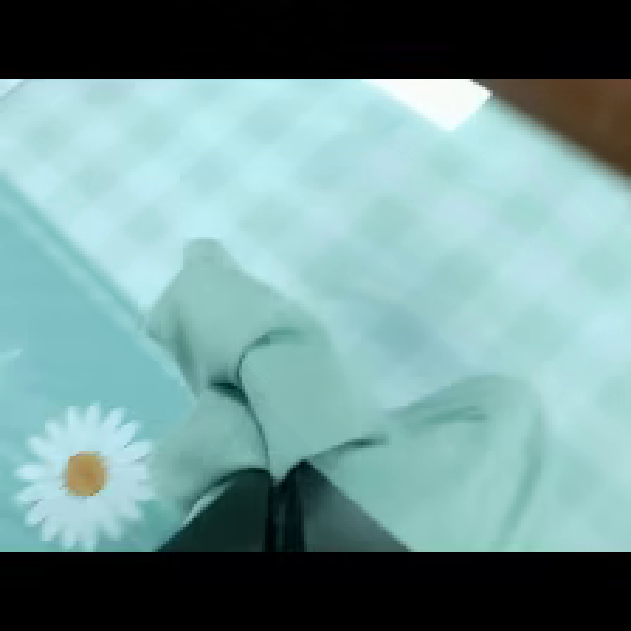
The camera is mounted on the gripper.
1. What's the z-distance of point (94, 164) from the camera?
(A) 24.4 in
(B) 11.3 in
(A)
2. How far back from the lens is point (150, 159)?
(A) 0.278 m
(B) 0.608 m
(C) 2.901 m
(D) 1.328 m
(B)
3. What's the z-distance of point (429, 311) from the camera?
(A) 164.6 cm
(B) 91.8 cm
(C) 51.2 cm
(C)
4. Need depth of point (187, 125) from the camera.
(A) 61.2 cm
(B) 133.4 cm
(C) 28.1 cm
(A)
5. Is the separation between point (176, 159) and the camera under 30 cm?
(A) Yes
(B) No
(B)
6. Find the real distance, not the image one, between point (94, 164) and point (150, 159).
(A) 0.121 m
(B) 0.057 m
(B)
